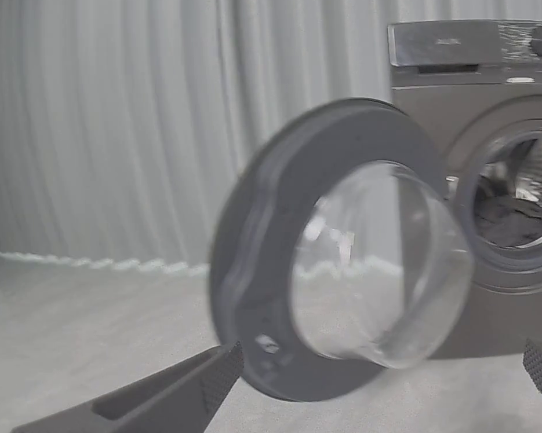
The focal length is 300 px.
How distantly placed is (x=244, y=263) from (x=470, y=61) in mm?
502

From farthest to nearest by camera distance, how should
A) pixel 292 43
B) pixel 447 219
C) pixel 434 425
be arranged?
pixel 292 43, pixel 434 425, pixel 447 219

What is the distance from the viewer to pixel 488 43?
0.39 metres

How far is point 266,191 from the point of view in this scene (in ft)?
1.03

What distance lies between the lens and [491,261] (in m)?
0.54

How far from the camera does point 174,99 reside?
127.7 centimetres

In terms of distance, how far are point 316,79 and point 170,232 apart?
1.02 metres

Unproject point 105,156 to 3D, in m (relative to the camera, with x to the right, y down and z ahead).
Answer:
(-0.877, -0.290, 1.556)

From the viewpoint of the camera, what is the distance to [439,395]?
0.61 m

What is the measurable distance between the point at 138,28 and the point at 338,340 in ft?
4.88

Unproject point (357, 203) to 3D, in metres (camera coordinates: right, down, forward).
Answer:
(0.100, -0.015, 0.342)

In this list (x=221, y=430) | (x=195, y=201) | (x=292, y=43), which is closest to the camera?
(x=221, y=430)

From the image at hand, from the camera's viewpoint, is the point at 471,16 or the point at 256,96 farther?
the point at 256,96

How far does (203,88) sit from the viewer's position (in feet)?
3.99

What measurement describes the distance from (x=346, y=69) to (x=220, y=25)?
1.708 ft

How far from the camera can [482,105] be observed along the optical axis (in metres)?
0.44

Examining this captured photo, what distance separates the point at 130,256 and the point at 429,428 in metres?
1.70

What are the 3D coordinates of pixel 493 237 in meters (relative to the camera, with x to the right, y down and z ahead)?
(0.528, 0.062, 0.595)

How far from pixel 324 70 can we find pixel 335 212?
0.84 m

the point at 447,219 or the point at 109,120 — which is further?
the point at 109,120

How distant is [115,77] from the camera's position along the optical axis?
136.7 cm

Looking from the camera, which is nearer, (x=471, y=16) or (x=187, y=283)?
(x=471, y=16)

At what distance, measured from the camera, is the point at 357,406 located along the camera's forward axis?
0.67 m
